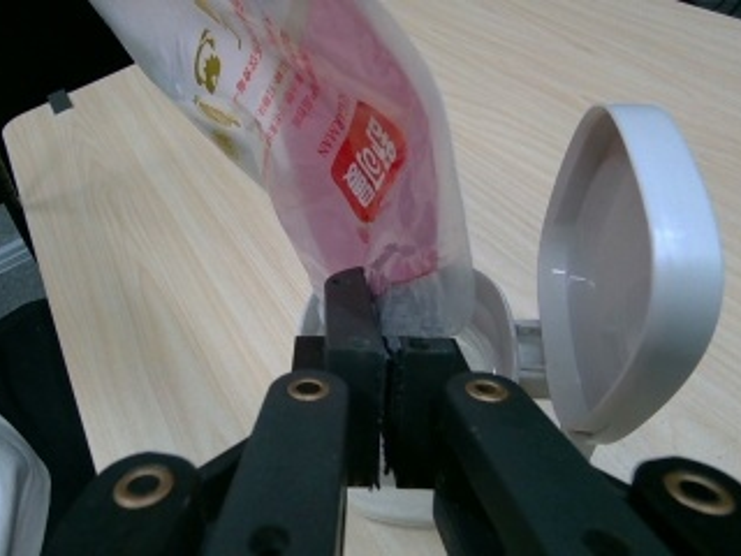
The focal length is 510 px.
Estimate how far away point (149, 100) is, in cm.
50.9
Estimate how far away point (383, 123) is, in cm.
10.3
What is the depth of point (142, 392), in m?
0.30
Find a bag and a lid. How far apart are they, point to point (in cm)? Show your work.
Bag: pixel (297, 77), depth ≈ 12.1 cm
Lid: pixel (631, 369), depth ≈ 9.8 cm
Difference in the image plane ≈ 9.4 cm
Depth difference = 12.1 - 9.8 = 2.3 cm
Distance = √(difference in the image plane² + depth difference²) = √(9.4² + 2.3²) = 9.7 cm
